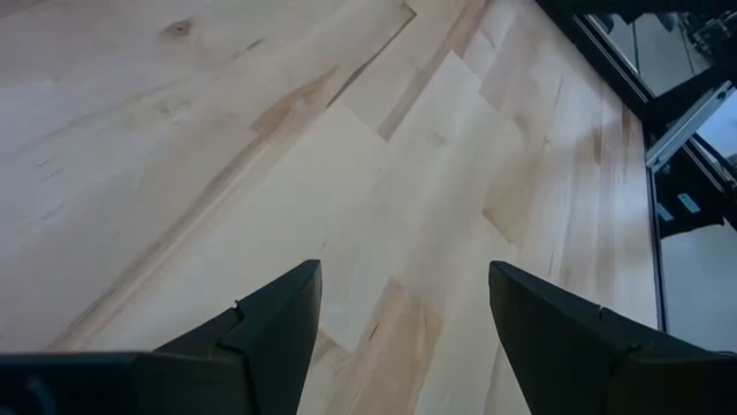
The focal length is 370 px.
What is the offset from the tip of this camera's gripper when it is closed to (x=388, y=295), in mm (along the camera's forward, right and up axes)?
(92, -1, -27)

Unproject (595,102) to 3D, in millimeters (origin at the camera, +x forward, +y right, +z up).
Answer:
(498, 302, 146)

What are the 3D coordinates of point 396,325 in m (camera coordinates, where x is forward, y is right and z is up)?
(0.197, 0.013, -0.061)

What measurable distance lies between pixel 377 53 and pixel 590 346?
258 mm

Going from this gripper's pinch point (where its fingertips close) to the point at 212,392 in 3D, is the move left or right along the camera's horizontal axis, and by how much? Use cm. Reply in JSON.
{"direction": "left", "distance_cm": 3.1}

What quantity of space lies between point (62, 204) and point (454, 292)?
0.196 m

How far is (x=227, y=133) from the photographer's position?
186mm

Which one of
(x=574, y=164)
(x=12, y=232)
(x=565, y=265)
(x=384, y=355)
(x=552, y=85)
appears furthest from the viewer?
(x=552, y=85)

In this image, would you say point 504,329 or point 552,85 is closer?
point 504,329

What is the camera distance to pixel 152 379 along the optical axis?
37mm

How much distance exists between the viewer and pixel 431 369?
0.199 metres

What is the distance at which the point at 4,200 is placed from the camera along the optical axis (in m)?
0.129

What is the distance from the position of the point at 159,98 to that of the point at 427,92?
191 mm

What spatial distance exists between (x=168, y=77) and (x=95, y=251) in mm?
91

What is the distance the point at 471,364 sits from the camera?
0.703ft

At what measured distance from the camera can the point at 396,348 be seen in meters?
0.192

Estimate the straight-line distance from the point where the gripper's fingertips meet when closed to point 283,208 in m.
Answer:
0.097

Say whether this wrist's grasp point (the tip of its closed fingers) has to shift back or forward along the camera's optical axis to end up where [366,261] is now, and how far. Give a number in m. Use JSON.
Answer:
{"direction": "forward", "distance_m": 0.093}

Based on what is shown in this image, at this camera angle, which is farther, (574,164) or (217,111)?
(574,164)

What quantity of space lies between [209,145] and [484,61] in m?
0.291

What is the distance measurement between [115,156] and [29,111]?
0.033m

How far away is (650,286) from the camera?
37.8 cm

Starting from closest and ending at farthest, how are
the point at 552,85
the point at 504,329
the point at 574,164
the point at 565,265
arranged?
the point at 504,329 → the point at 565,265 → the point at 574,164 → the point at 552,85

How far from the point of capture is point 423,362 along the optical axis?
0.648 feet

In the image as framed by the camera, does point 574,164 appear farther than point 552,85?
No

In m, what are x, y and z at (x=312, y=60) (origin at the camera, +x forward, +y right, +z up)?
(0.238, -0.038, 0.096)

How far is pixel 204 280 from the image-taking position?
155 millimetres
